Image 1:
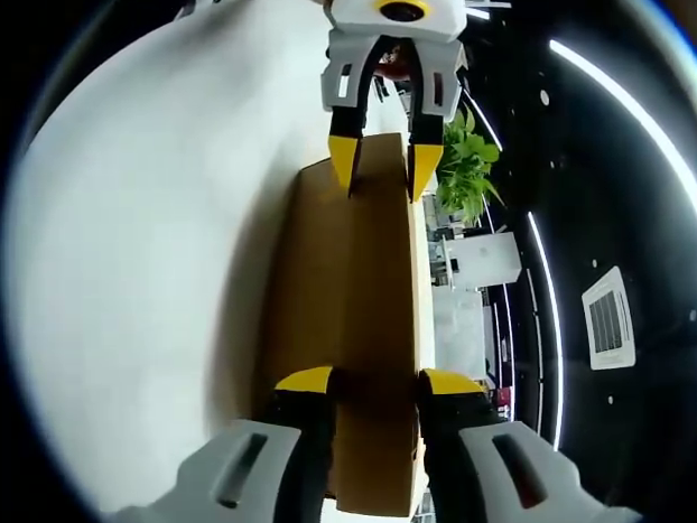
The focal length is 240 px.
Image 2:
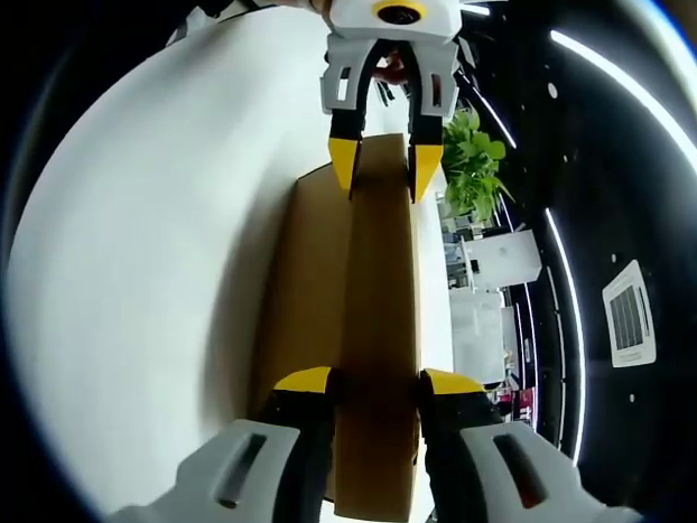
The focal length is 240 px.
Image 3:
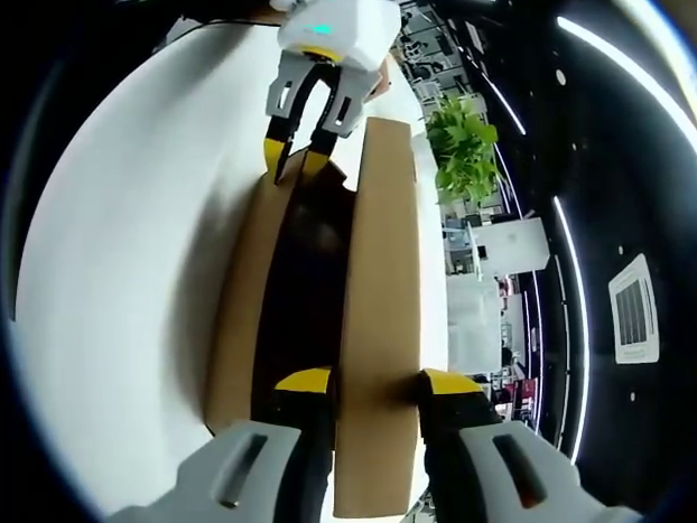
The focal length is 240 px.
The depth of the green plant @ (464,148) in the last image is 54.1 cm.
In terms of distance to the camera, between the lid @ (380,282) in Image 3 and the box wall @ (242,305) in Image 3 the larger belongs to the box wall.
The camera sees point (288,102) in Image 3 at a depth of 17.1 cm.
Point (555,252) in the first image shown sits 272.9 cm from the camera.
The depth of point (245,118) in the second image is 20.2 cm.
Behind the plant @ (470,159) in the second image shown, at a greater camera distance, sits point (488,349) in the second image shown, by 34.6 cm.
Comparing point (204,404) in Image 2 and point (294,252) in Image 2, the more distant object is point (294,252) in Image 2.
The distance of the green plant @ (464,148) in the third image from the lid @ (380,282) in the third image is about 60.7 cm.
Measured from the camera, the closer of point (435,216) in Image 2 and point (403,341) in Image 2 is point (403,341) in Image 2.
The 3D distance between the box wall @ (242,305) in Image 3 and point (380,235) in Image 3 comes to 12.0 cm.
